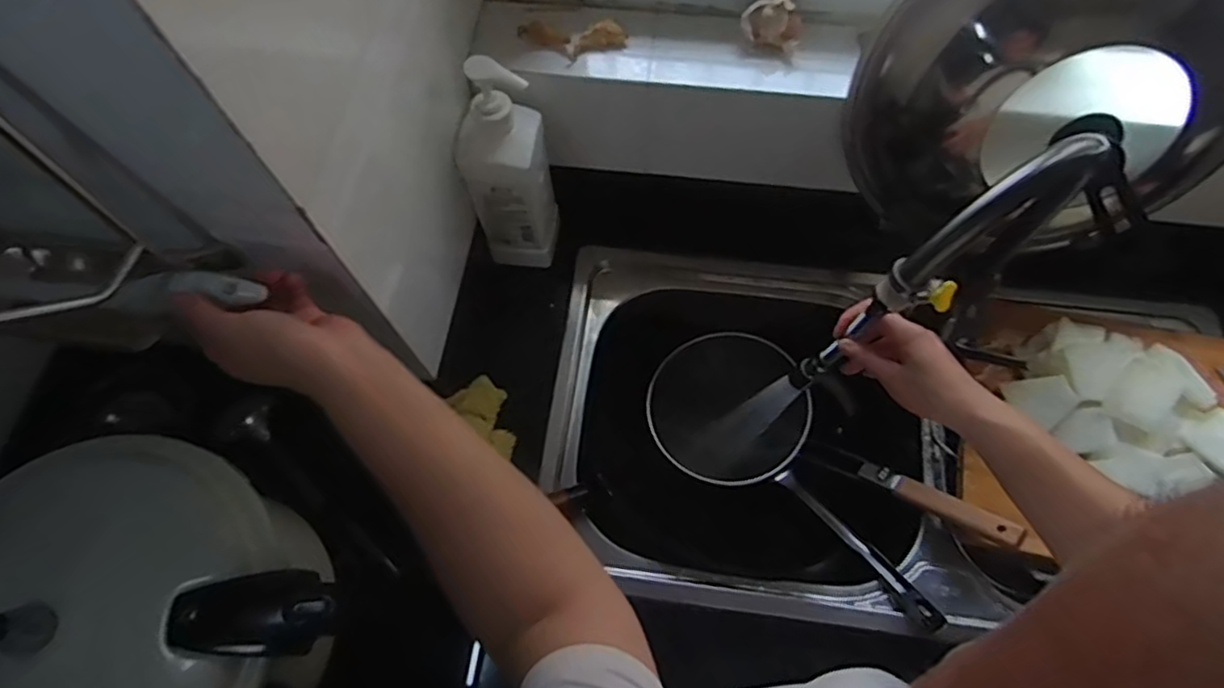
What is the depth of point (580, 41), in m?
0.649
